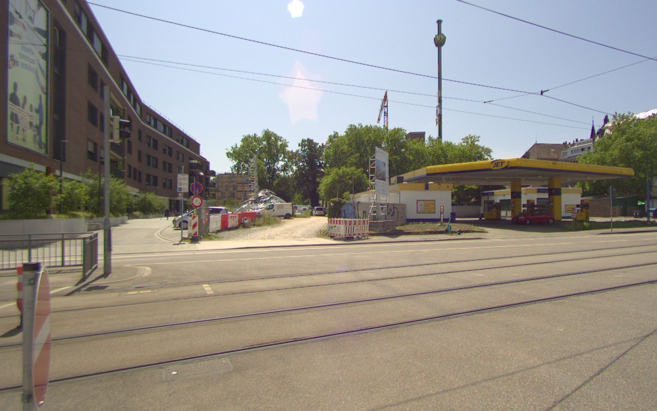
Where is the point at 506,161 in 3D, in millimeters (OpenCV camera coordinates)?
(14921, -3522, 31558)

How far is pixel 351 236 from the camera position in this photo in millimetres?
20768

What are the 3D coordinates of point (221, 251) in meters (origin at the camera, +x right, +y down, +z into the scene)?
(-3.94, 1.63, 13.94)

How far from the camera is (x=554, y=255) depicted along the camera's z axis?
40.3 ft

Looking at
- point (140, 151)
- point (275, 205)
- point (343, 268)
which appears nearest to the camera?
point (343, 268)

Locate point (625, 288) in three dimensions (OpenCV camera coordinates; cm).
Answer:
(570, 153, 721)

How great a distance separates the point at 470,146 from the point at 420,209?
49.1 meters

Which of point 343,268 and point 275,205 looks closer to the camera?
point 343,268

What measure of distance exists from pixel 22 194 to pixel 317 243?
13353mm

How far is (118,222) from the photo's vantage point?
30.5m

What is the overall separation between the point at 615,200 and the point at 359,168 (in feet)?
140

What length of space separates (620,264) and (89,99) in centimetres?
3629

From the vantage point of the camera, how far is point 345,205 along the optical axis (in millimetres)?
23586

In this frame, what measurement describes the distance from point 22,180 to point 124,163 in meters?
31.0

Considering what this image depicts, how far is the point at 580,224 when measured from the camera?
3088 cm

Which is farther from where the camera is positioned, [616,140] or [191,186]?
[616,140]

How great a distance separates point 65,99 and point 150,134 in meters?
37.1

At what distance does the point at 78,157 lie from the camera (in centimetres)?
2847

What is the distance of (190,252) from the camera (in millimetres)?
14027

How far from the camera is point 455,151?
75418mm

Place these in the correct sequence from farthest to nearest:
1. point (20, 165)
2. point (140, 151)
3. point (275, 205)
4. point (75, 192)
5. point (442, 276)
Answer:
1. point (140, 151)
2. point (275, 205)
3. point (75, 192)
4. point (20, 165)
5. point (442, 276)

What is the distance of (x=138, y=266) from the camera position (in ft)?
33.8

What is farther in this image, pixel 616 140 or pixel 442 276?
pixel 616 140
